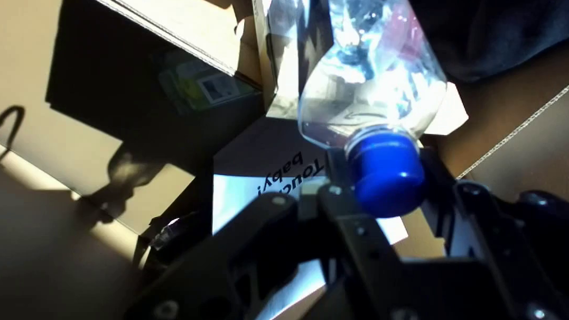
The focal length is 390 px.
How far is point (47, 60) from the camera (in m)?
0.533
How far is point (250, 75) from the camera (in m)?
0.276
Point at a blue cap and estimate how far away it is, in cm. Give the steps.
Pixel: (385, 165)
Opposite edges: (379, 133), (396, 216)
Size in the image = √((396 − 379)² + (216 − 133)²) = 85 px
True size ≈ 3.4 cm
Depth = focal length × true size ÷ size in the image = 390 × 3.4 ÷ 85 = 15.6 cm
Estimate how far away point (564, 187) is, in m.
0.273
